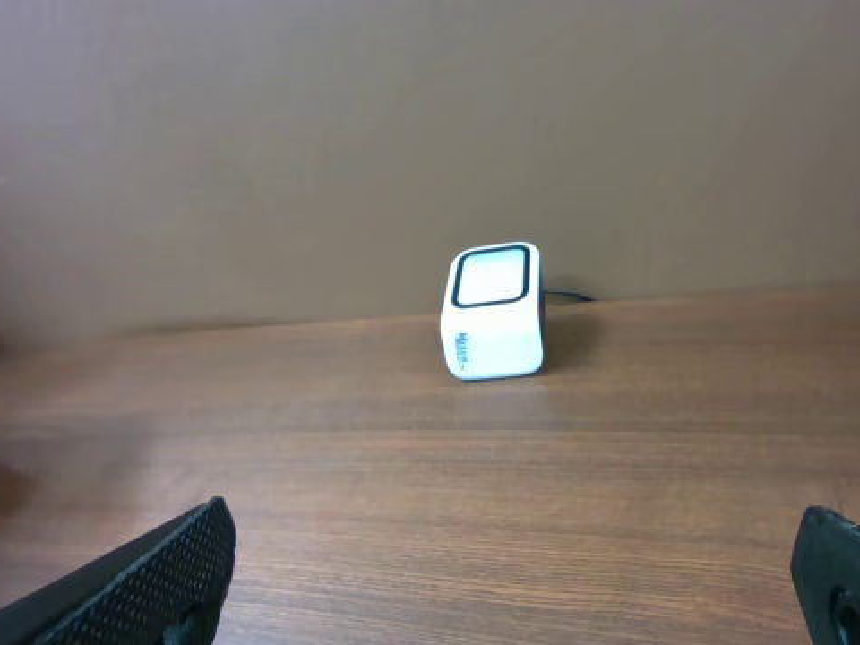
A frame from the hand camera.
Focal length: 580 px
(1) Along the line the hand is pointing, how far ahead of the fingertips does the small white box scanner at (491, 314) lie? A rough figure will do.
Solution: The small white box scanner at (491, 314) is 392 mm ahead.
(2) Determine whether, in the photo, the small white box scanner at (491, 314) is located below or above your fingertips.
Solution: In the photo, the small white box scanner at (491, 314) is above the fingertips.
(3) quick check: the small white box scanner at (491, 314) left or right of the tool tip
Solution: Going by the photo, left.
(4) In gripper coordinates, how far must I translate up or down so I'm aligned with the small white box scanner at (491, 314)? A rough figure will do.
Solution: The up/down move of the end effector in its own frame that lines it up with the small white box scanner at (491, 314) is 135 mm down.
